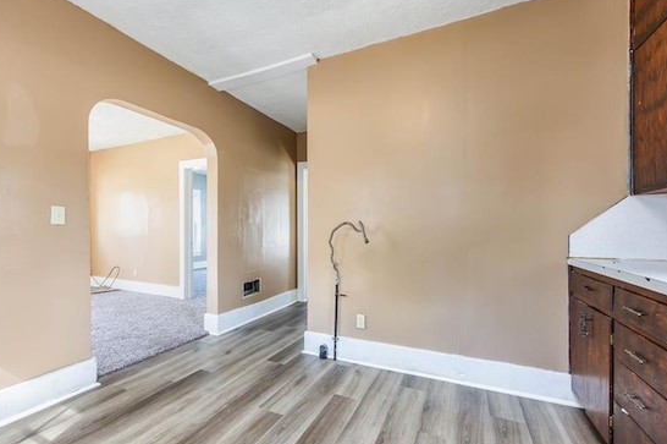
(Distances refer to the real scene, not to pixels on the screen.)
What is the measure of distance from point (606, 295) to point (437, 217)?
3.43ft

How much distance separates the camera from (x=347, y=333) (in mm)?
2683

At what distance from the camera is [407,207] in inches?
98.7

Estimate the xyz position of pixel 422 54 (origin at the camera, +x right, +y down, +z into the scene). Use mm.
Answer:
(677, -1300, 2461)

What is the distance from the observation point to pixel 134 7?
81.5 inches

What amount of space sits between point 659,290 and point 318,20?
2425mm

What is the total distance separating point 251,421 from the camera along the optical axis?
5.87 ft

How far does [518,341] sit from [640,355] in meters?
0.90

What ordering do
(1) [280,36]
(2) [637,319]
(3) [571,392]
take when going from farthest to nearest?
(1) [280,36] > (3) [571,392] > (2) [637,319]

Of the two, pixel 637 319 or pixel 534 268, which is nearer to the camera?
pixel 637 319

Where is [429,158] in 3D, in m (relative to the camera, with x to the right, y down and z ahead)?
(0.73, -0.49, 2.44)

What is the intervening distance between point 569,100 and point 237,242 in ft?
10.6

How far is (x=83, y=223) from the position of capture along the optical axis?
2.09 m

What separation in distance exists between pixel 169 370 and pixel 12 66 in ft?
7.55

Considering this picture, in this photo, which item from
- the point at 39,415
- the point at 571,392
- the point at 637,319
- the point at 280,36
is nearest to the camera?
the point at 637,319

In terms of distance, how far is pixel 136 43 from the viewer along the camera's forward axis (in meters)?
2.44

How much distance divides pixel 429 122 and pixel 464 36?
647mm

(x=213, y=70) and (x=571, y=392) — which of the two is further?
(x=213, y=70)

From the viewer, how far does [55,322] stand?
193 cm

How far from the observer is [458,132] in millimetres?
2360

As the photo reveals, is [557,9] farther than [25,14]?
Yes

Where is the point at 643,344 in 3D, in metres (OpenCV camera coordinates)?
(1.24, 0.49, 1.33)

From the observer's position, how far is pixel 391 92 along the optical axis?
8.39 feet
